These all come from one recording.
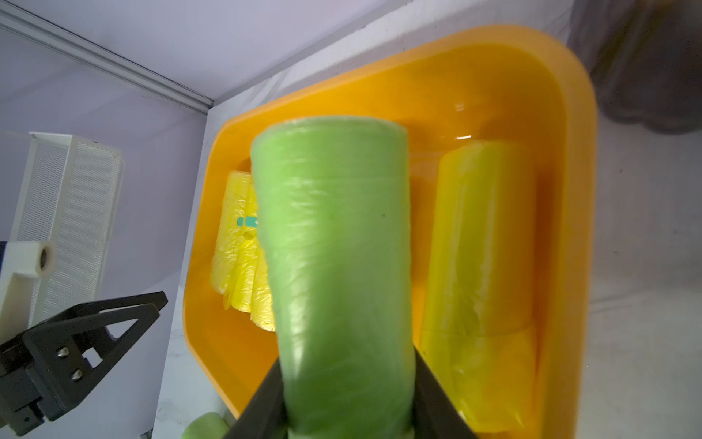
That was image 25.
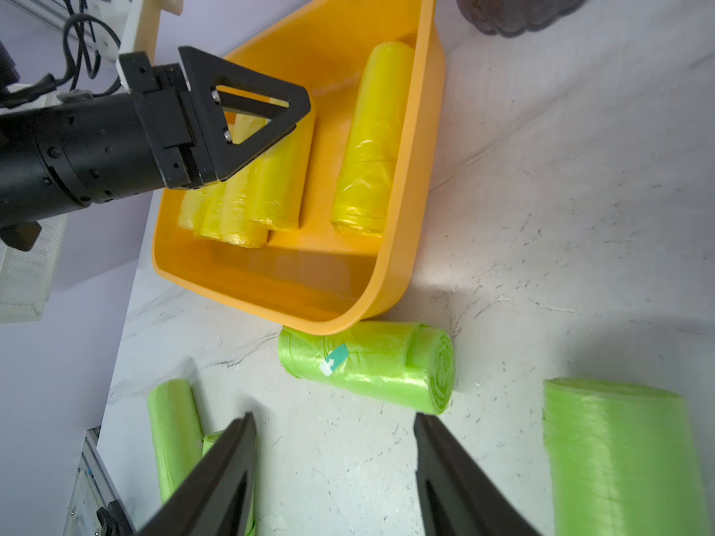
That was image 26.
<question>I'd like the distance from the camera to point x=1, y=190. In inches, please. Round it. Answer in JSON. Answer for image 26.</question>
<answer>{"result_in": 6}</answer>
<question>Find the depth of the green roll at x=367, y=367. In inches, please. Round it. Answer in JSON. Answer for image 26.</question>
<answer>{"result_in": 8}</answer>
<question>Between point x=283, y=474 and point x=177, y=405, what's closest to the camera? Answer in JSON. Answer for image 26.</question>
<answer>{"result": "point x=283, y=474"}</answer>
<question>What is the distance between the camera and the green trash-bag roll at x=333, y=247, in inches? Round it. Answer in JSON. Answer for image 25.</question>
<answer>{"result_in": 3}</answer>
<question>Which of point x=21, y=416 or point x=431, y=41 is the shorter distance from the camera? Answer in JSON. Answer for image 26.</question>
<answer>{"result": "point x=431, y=41"}</answer>
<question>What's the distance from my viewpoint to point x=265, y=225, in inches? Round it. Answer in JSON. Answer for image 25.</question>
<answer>{"result_in": 3}</answer>
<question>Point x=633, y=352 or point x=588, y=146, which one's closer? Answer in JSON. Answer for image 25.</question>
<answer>{"result": "point x=588, y=146"}</answer>
